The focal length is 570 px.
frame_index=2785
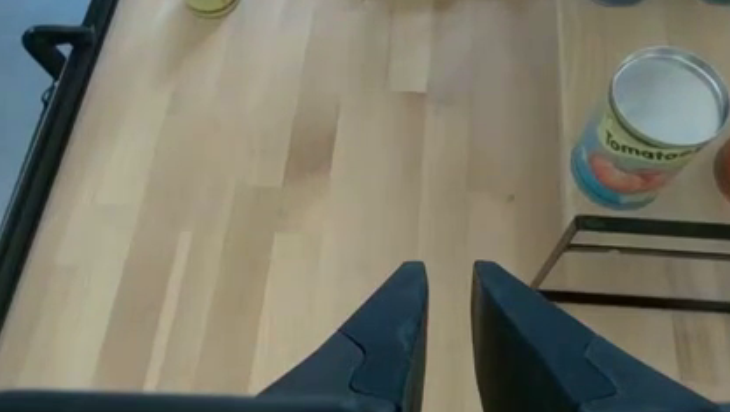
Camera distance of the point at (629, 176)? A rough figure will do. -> 0.34 metres
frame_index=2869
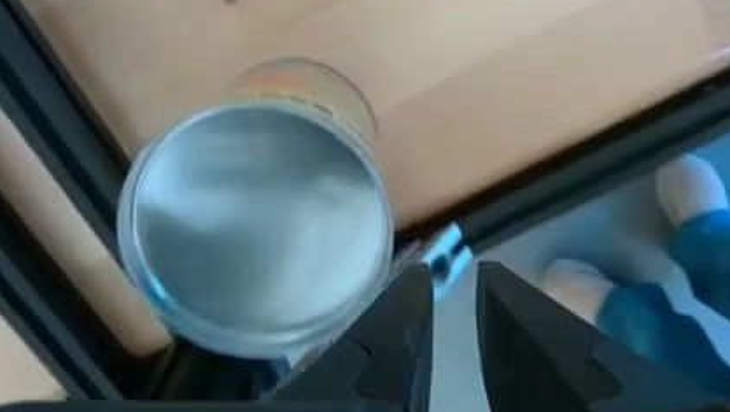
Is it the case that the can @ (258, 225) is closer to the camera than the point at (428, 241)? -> yes
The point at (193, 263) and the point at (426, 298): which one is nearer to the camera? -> the point at (426, 298)
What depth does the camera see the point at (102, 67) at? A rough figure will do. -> 0.23 metres
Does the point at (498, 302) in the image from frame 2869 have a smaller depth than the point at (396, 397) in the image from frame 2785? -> no
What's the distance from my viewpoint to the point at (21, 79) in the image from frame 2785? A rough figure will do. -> 1.70 metres
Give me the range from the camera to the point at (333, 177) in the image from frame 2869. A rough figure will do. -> 0.15 metres
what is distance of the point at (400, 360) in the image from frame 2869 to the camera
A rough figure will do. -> 0.07 metres
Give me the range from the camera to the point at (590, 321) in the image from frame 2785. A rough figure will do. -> 0.51 metres
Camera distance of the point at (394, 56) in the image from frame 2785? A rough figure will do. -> 0.64 metres
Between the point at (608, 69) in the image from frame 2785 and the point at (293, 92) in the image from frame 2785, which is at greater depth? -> the point at (293, 92) in the image from frame 2785
